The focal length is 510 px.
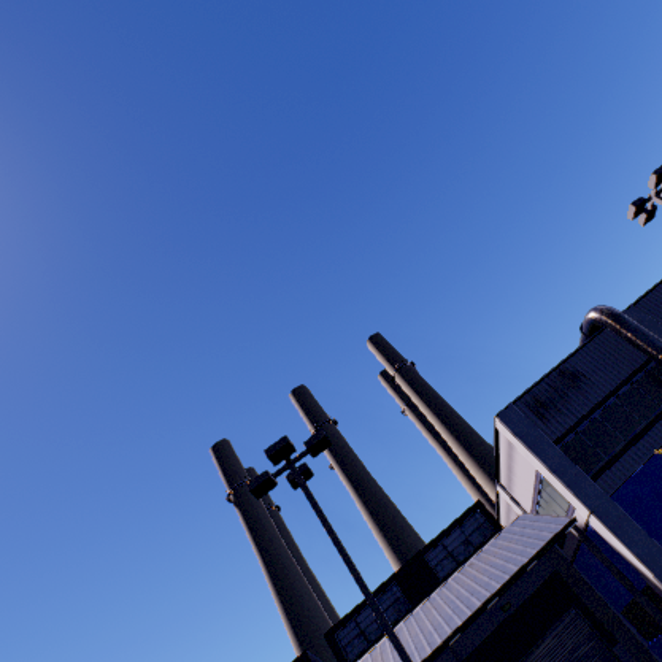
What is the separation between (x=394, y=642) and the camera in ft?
38.6

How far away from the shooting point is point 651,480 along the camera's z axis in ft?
62.9

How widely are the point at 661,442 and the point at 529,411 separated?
5.13 meters

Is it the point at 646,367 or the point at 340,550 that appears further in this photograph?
the point at 646,367

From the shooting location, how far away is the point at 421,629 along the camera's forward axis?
2253 centimetres

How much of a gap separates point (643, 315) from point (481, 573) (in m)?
13.8

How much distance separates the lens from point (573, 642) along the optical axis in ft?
77.1

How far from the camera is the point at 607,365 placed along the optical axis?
22.1m

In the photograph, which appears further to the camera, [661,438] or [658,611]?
[661,438]

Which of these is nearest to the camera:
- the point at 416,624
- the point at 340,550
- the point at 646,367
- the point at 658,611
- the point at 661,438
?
the point at 340,550

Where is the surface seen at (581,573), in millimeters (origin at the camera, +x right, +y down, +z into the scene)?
(12212, 11480, 24943)

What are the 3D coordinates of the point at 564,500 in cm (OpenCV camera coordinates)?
(1001, 706, 2167)

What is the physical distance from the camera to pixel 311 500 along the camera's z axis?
14001 millimetres

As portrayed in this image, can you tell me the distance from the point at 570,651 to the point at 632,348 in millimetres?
13598

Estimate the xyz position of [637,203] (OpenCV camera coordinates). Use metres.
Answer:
(10.86, -4.49, 16.47)

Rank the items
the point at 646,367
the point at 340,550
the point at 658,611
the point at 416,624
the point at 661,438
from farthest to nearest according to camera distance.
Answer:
the point at 416,624
the point at 646,367
the point at 661,438
the point at 658,611
the point at 340,550

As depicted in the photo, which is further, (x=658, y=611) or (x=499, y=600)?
(x=499, y=600)

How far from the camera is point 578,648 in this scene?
23.3 m

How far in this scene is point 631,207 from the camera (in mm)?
16578

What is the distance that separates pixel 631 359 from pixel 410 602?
56.4ft

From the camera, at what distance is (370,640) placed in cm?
2847

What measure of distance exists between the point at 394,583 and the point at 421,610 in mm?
4773

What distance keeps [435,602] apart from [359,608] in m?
6.38
